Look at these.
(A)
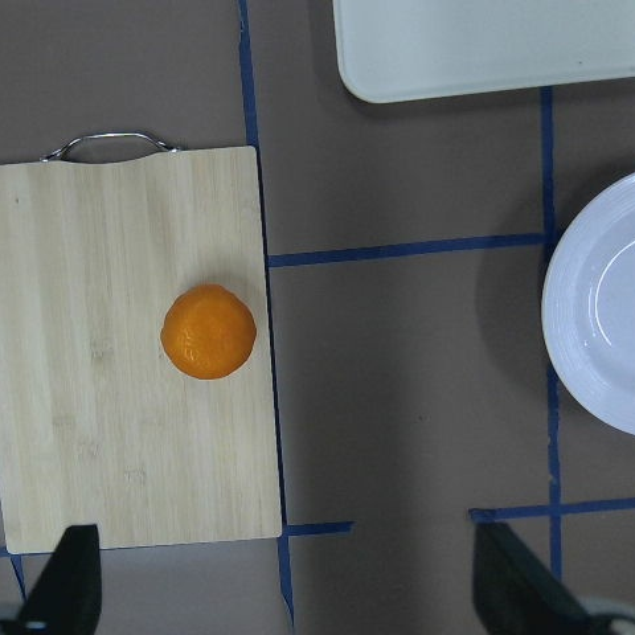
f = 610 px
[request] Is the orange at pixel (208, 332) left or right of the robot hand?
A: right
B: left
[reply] B
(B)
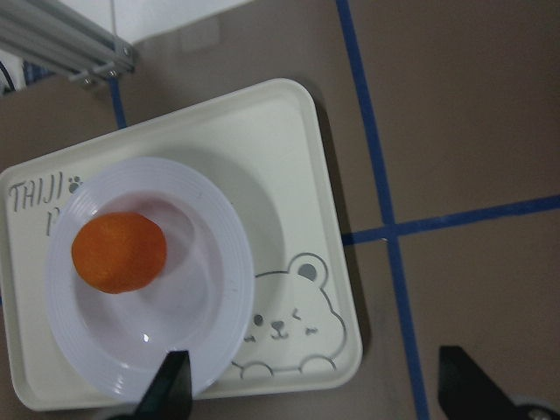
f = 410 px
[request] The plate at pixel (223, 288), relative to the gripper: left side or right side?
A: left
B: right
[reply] A
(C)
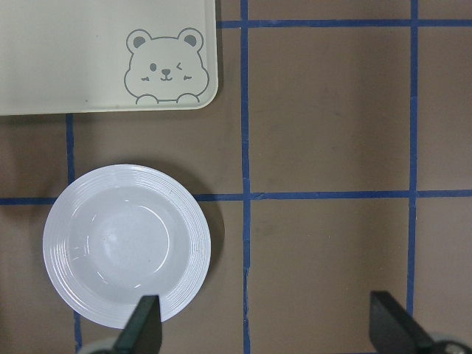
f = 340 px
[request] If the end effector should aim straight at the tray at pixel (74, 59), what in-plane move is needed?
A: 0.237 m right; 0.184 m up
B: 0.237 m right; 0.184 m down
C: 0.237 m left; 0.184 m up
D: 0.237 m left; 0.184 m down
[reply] C
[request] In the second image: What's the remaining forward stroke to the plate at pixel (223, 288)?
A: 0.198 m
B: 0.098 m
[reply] A
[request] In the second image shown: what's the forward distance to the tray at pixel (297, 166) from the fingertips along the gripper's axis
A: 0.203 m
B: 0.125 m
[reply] A
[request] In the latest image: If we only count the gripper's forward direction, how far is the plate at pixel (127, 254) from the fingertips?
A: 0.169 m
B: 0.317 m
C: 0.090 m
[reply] B
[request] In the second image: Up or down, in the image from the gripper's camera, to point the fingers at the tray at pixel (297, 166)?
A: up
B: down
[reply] A
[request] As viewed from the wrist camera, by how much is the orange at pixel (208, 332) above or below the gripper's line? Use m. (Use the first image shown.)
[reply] 0.016 m up
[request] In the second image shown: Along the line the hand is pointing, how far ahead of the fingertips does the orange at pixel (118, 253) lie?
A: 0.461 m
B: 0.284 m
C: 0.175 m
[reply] C
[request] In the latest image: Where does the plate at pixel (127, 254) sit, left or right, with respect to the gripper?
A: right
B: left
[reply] B
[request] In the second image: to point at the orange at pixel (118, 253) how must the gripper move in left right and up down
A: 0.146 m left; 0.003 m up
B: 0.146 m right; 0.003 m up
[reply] A
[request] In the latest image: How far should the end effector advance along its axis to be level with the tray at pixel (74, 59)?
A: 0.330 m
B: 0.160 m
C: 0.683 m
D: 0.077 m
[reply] A
